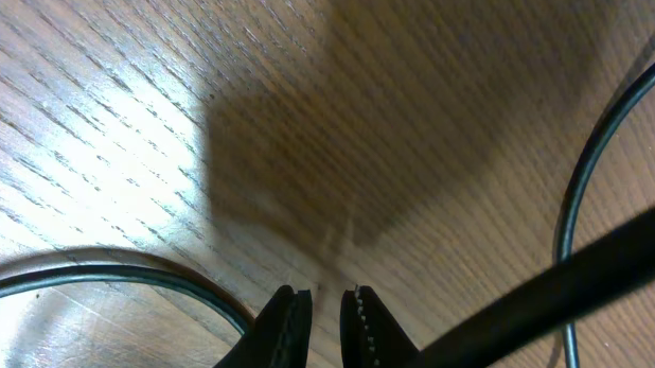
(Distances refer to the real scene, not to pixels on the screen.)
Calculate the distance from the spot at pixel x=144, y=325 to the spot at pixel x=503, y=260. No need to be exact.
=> 128mm.
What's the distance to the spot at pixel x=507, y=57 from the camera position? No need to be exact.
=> 99mm.
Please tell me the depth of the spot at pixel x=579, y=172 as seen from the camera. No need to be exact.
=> 119mm.
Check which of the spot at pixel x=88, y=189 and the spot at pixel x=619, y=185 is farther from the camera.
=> The spot at pixel x=619, y=185.
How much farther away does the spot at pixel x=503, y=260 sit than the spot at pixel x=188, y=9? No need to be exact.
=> 49mm.
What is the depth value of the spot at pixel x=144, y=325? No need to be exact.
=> 111mm.
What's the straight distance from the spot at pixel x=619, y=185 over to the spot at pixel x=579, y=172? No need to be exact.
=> 21mm.
